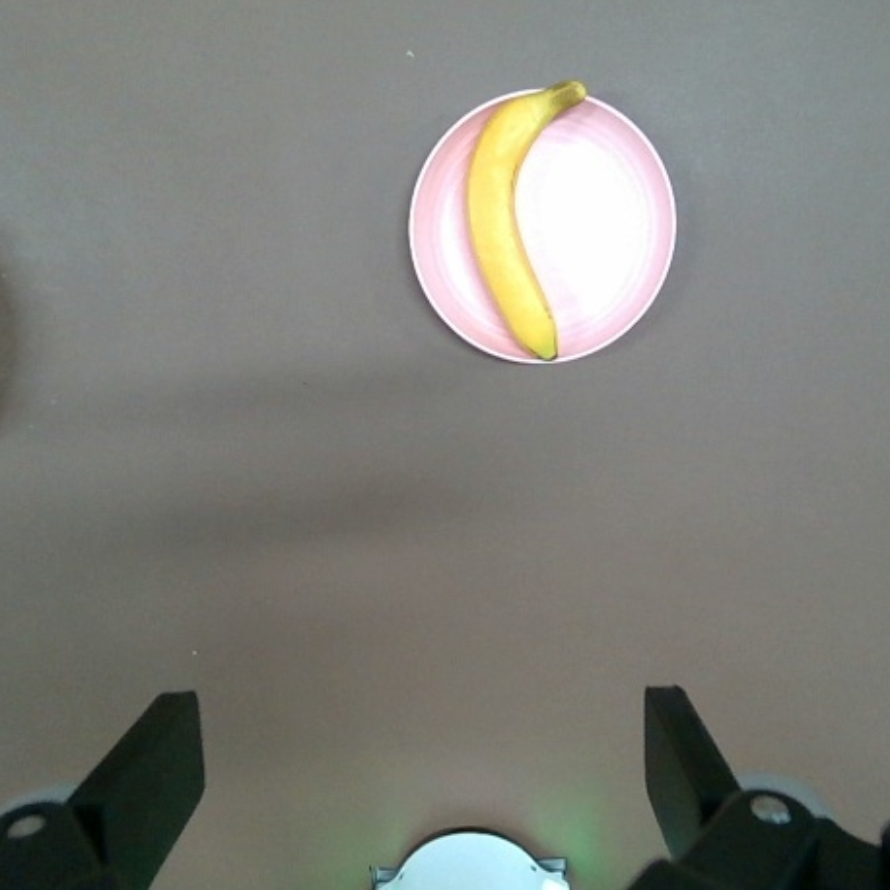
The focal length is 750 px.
- How far forward along the approach axis does the banana sit relative to the gripper's fingertips?
a: 1322 millimeters b: 206 millimeters c: 711 millimeters d: 383 millimeters
- d
- Shift needed to aim at the banana, excluding any forward motion?
a: right by 40 millimeters, down by 220 millimeters b: left by 40 millimeters, down by 220 millimeters c: left by 40 millimeters, up by 220 millimeters d: right by 40 millimeters, up by 220 millimeters
- d
